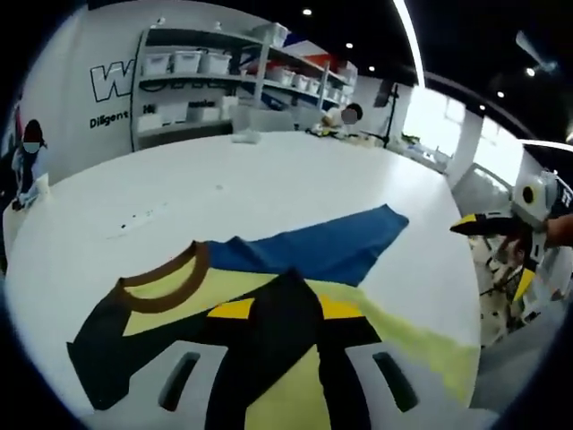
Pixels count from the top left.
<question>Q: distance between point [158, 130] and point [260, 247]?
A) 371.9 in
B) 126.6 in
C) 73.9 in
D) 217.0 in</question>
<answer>C</answer>
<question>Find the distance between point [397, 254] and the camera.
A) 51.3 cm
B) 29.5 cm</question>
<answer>B</answer>
